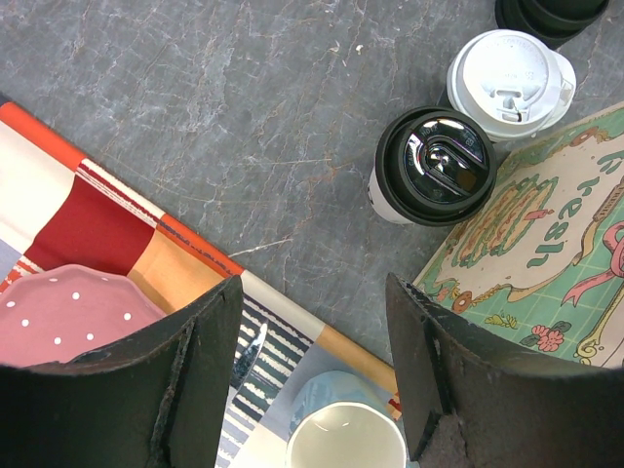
To grasp the black-lidded cup at (434, 171), the gripper must open about 84 millimeters.
The segment joining the black-lidded cup at (434, 171) and the placemat at (68, 212) has a length of 337 millimeters.
